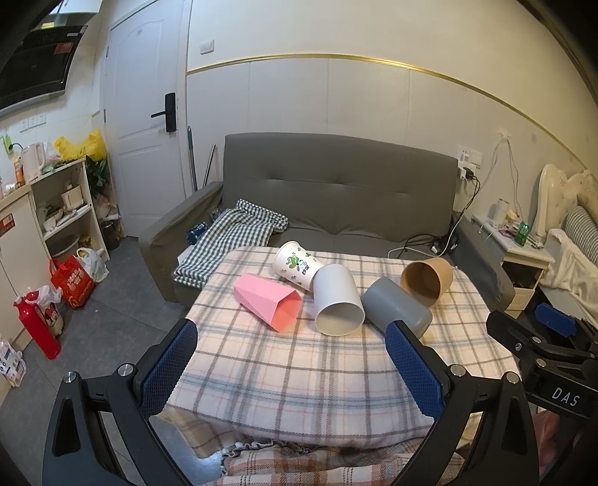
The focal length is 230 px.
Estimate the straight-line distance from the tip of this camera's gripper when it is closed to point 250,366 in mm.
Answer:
190

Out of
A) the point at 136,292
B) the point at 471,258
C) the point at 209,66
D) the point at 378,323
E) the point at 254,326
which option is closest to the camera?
the point at 378,323

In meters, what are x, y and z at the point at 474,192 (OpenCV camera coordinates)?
(0.963, -0.335, 0.886)

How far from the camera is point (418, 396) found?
6.8 cm

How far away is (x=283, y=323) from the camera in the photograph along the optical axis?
34.3cm

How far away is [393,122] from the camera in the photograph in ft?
2.899

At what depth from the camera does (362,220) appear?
39.96 inches

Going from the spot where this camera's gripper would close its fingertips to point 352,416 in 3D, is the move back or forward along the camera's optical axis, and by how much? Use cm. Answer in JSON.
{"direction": "forward", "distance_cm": 8.4}

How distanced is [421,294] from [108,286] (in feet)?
5.357

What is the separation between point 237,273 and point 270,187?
2.314 ft

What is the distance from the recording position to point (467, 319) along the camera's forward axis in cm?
33.2

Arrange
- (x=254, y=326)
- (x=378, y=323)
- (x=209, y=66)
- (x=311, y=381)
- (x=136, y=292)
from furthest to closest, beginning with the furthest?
1. (x=136, y=292)
2. (x=209, y=66)
3. (x=254, y=326)
4. (x=378, y=323)
5. (x=311, y=381)

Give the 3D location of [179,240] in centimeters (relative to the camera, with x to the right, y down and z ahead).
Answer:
(-46.4, -6.4, 87.5)

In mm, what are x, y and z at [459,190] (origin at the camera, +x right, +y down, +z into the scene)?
(900, -353, 947)

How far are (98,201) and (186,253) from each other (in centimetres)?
134.7

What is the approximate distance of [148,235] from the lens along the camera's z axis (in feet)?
2.435

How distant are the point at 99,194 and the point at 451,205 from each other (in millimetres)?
2376

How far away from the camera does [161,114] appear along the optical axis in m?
1.033

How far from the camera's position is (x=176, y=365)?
0.267 feet

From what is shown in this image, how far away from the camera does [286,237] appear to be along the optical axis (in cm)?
99.5

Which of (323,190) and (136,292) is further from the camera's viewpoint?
(136,292)

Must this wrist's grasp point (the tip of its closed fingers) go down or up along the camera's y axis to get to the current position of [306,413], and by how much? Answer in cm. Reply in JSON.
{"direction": "down", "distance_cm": 14.7}

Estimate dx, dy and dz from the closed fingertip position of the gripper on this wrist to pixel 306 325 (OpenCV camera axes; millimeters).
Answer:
(25, 72, 213)

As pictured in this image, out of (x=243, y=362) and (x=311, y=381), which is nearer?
(x=311, y=381)

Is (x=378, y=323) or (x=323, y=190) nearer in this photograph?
(x=378, y=323)

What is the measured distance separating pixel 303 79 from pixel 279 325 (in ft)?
3.598

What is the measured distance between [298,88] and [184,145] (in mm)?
738
